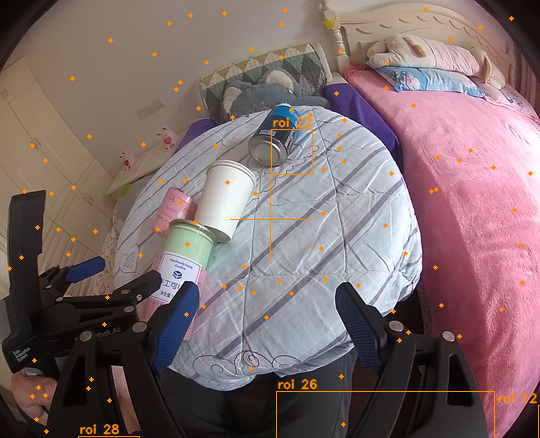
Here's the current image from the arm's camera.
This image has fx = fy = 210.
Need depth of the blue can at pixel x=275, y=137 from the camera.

285 mm

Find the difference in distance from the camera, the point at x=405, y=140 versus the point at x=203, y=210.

236 mm

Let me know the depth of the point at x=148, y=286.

146 mm

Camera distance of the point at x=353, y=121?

342 mm

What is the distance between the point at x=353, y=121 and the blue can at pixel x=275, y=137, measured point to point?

183 mm

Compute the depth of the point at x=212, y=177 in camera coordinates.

263 mm

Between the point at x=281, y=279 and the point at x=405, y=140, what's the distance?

587 mm

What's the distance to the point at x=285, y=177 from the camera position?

302 mm

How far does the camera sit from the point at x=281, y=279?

214 mm

